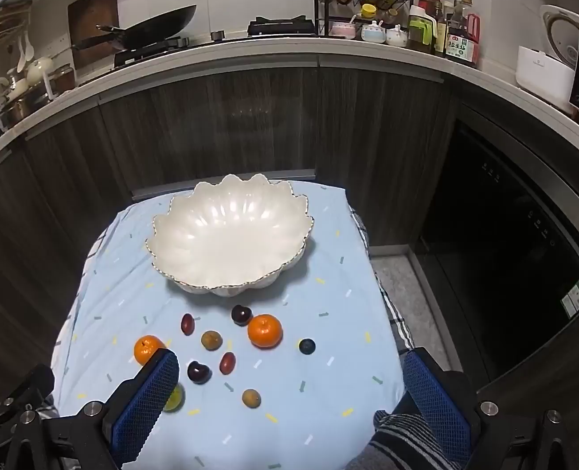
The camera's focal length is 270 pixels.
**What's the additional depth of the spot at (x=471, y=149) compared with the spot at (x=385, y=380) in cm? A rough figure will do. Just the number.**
29

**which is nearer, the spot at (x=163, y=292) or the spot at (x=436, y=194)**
spot at (x=163, y=292)

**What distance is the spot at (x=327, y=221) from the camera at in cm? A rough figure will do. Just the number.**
53

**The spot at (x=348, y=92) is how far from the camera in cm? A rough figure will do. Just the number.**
63

